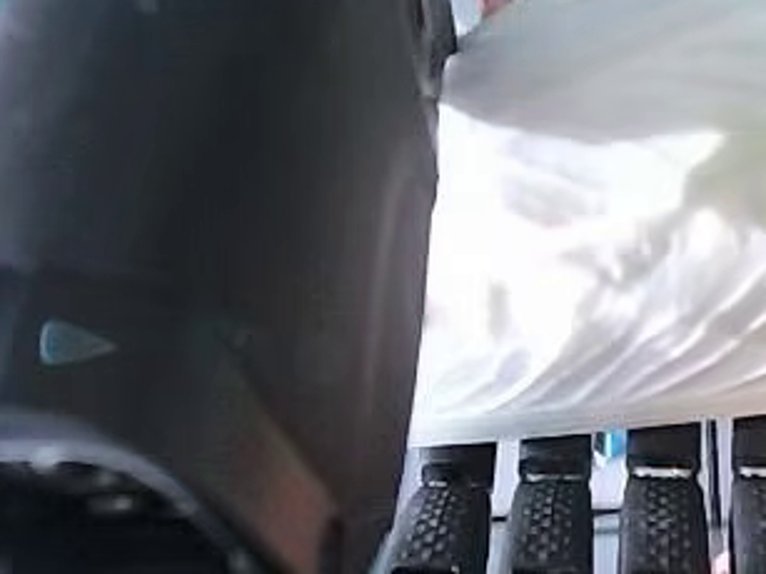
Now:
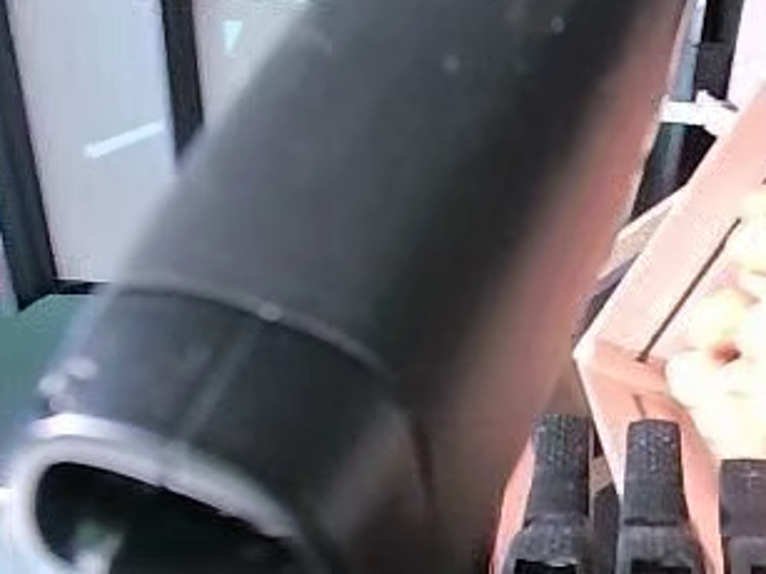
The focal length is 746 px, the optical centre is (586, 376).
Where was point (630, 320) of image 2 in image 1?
out of view
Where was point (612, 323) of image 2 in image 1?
out of view
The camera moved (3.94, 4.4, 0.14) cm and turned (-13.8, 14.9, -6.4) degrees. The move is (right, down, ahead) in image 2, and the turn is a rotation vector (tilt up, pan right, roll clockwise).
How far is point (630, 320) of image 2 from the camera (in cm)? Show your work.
Same point in image 1: out of view, so can't triangulate
Depth by eye ≈ 79.9 cm
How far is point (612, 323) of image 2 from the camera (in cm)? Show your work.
Same point in image 1: out of view, so can't triangulate
Depth by eye ≈ 79.3 cm
